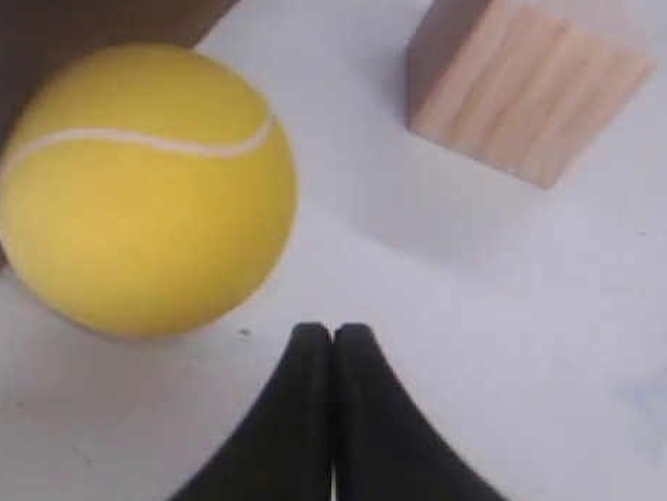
- distance from camera to the point at [606, 296]?
(A) 0.148 m (B) 0.092 m (C) 0.235 m
- C
- Between the point at [640, 470] and the point at [386, 263], what's the distance?
(A) 0.128 m (B) 0.083 m (C) 0.054 m
- B
- What is the depth value of the point at [640, 470]?
(A) 0.358 m (B) 0.192 m (C) 0.102 m
- B
- Which of the two, the point at [386, 263] or the point at [56, 282], is further from the camera?
(A) the point at [56, 282] (B) the point at [386, 263]
- B
- Need depth of the point at [466, 36] from the camera.
(A) 0.405 m (B) 0.221 m
- B
- I'd like to know the distance between the point at [332, 289] and the point at [56, 282].
(A) 0.078 m (B) 0.030 m (C) 0.049 m (D) 0.127 m
- A
